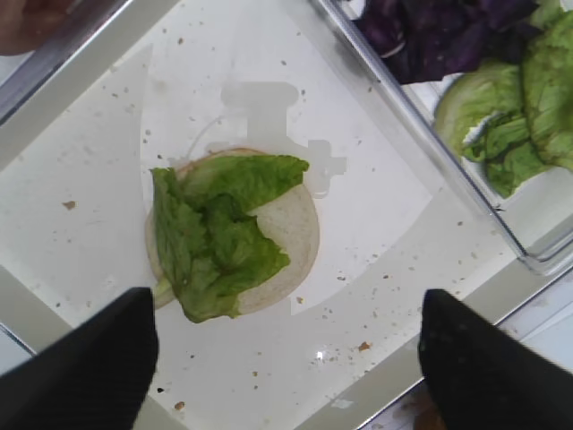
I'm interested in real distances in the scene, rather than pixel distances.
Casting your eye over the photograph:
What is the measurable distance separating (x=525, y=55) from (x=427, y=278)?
132 millimetres

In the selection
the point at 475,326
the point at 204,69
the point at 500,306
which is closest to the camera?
the point at 475,326

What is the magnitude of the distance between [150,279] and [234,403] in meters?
0.10

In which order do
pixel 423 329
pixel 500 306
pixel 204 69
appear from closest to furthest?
1. pixel 423 329
2. pixel 204 69
3. pixel 500 306

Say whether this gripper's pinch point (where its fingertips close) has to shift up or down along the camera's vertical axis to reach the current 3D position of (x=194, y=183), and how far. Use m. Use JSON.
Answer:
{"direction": "up", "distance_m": 0.042}

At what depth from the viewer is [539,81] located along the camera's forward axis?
0.22 m

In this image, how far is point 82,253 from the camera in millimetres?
249

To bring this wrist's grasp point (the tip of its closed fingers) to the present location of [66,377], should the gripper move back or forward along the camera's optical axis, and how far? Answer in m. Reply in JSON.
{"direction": "back", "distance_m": 0.043}

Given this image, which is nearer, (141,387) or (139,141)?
(141,387)

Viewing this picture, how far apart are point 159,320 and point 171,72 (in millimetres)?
143

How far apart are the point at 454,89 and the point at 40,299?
10.20 inches

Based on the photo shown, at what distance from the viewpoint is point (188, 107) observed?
23.3 centimetres

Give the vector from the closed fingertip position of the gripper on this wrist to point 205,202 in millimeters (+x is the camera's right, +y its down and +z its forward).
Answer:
(-43, -32, 106)

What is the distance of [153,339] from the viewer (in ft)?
0.38

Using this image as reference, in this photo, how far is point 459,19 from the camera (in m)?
0.21

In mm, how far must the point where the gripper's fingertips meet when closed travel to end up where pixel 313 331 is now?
158

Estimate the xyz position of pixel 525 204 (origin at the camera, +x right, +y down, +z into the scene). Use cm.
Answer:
(13.8, 0.2, 25.8)

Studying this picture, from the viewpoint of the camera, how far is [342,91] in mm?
236

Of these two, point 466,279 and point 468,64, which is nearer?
point 468,64

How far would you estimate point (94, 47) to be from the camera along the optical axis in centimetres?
21.1

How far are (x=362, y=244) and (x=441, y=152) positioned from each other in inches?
3.11

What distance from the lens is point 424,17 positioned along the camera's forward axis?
8.10 inches

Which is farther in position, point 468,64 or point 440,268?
point 440,268

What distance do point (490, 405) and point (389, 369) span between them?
20.1 cm

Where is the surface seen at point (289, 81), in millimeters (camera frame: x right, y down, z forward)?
(0, -64, 233)

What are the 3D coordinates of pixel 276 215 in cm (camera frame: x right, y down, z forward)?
(-0.7, 0.8, 23.7)

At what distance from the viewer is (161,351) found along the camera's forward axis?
0.27 m
